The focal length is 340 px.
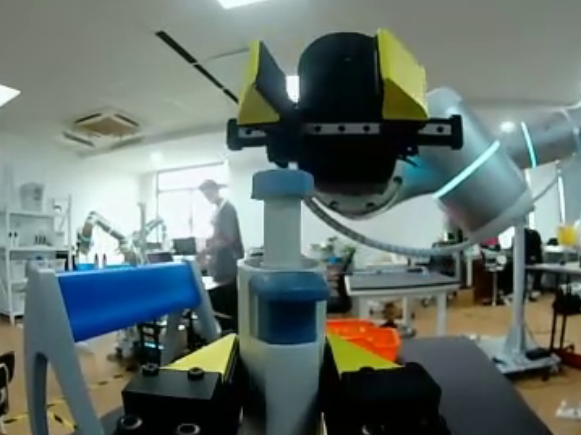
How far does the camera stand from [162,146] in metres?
4.811

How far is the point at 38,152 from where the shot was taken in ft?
13.120

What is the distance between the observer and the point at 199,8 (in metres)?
2.041

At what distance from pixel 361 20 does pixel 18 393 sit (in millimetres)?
3707

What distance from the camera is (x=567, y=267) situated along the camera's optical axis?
1.984 m

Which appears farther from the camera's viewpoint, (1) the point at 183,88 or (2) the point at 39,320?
(1) the point at 183,88

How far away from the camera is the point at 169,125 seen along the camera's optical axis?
434.0 centimetres

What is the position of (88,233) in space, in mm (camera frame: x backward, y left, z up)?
(-2635, 1763, -151)

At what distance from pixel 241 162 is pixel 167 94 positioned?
271.2cm

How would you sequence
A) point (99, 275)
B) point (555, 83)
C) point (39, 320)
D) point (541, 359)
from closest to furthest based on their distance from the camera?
point (39, 320) → point (99, 275) → point (541, 359) → point (555, 83)

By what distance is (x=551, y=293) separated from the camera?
422.7 centimetres

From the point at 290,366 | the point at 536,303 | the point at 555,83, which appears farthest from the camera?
the point at 536,303

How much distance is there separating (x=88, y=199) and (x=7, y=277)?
204.6cm

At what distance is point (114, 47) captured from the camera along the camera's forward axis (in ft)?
7.584

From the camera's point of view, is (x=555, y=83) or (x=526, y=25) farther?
(x=555, y=83)

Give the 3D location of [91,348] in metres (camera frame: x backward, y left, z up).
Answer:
(-2.738, 1.901, -1.280)

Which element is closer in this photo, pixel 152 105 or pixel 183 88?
pixel 183 88

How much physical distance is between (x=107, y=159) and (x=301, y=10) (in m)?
4.473

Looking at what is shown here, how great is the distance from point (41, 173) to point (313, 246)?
422.8 centimetres

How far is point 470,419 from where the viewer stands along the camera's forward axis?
42.0 centimetres

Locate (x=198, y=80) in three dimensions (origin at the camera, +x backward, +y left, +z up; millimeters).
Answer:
(-3113, 903, 1356)

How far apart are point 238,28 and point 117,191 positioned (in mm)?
4278

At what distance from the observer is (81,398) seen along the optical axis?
0.228 meters
